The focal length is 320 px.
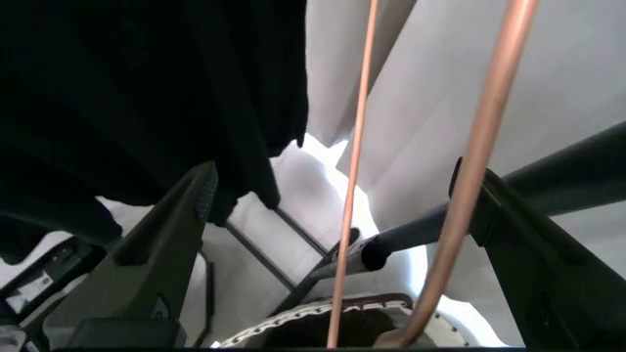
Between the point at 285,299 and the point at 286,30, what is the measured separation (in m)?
0.799

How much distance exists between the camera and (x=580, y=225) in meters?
0.451

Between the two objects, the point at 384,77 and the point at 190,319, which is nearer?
the point at 384,77

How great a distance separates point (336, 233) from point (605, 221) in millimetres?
661

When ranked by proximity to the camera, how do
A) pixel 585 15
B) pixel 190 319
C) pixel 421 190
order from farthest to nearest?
1. pixel 190 319
2. pixel 421 190
3. pixel 585 15

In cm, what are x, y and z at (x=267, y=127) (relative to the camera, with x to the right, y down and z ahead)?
(-6.1, -7.1, 45.4)

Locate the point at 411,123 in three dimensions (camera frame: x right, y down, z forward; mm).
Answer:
(199, -105, 620)

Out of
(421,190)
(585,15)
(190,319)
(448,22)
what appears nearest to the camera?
(585,15)

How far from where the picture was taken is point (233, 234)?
0.967 meters

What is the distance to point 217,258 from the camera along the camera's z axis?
94.8 centimetres

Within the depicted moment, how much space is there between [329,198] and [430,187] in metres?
0.393

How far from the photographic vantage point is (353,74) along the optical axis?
69.2cm

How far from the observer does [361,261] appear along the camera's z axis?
0.992 feet

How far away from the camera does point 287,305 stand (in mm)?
900

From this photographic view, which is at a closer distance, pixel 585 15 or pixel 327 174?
pixel 585 15

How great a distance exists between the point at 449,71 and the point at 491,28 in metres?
0.095

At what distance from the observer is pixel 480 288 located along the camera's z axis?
729mm

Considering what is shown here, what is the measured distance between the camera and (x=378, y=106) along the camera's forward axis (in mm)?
688

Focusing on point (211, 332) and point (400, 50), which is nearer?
point (400, 50)

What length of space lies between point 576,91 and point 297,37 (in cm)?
31.7

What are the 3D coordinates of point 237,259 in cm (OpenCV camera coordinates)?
(-22.0, 25.0, 95.0)

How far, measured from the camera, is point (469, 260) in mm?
717

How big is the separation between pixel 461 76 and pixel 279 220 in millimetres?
679
